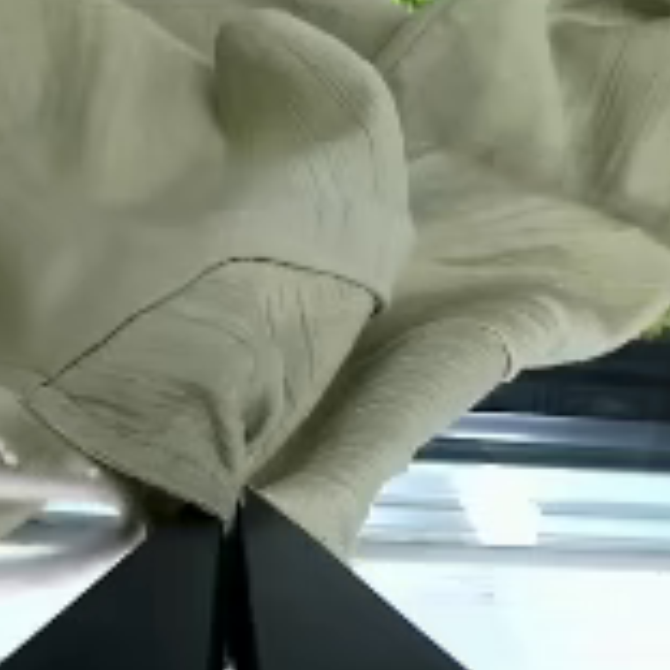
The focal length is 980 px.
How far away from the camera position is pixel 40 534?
417 millimetres

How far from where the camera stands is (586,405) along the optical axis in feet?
1.368

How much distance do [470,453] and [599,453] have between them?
5.4cm

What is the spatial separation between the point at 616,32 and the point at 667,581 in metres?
0.246

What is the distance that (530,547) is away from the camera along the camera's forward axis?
1.436 feet

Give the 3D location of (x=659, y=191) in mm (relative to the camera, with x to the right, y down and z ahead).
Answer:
(103, -46, 335)

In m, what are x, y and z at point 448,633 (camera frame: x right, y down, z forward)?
(0.052, 0.135, 0.447)

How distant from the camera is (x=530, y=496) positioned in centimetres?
43.0

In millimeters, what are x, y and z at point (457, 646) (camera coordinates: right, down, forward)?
(56, 142, 450)

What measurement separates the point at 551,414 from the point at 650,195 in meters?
0.115

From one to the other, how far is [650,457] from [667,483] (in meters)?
0.015

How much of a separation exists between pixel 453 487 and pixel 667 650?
0.132 metres

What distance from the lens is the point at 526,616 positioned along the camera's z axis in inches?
17.62

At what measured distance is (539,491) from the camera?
430mm

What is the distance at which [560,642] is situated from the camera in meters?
0.453

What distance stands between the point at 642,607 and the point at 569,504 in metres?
0.064

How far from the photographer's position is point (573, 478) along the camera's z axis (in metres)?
0.429

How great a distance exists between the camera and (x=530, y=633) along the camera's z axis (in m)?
0.451
